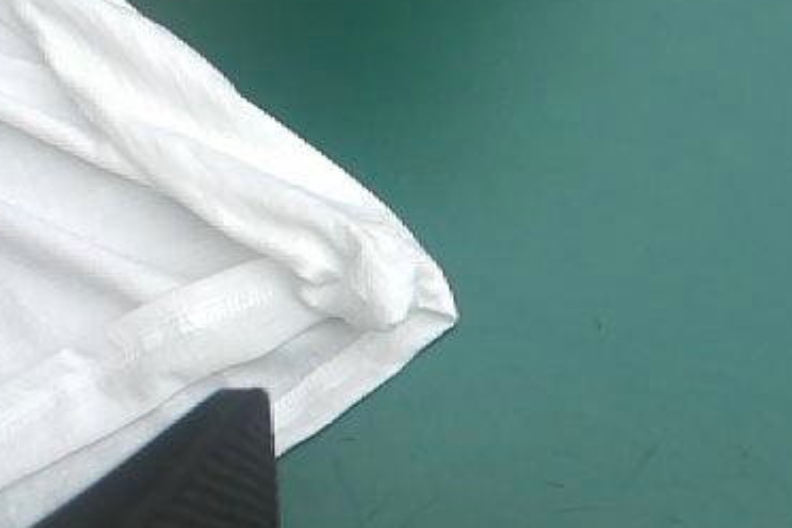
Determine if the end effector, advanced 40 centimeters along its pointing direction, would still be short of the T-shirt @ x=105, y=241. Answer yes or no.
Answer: No
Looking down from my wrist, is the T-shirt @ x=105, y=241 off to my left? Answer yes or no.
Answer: Yes
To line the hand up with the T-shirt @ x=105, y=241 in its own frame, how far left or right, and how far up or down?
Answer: 17.3 centimeters to the left, then 9.0 centimeters down
